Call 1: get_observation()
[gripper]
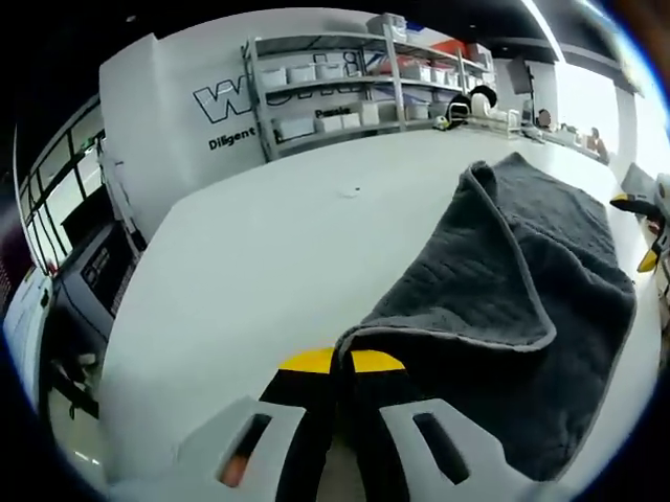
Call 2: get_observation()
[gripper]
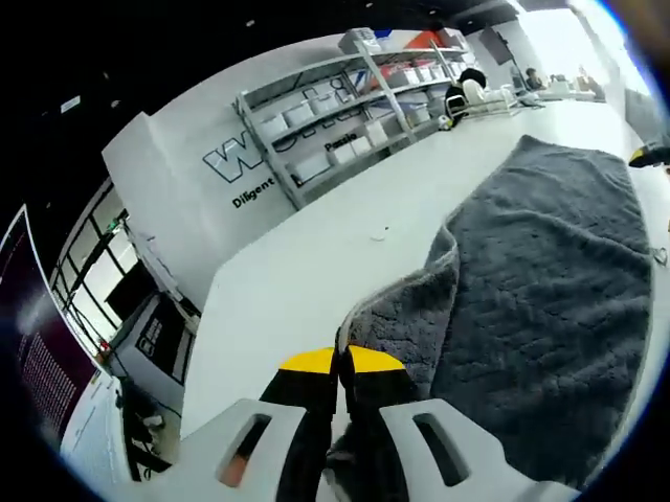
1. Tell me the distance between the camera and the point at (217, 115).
1.94m
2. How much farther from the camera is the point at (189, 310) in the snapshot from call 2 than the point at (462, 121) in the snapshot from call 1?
0.92m
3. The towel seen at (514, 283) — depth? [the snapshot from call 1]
0.14m
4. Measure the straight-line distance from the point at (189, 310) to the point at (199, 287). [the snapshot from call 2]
0.28m
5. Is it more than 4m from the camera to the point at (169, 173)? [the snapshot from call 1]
No
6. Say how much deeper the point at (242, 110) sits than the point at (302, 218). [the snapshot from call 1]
1.58m
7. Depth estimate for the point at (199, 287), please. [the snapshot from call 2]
2.10m
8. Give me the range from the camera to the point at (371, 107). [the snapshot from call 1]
2.24m
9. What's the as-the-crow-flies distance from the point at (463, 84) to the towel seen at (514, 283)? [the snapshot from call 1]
3.84m
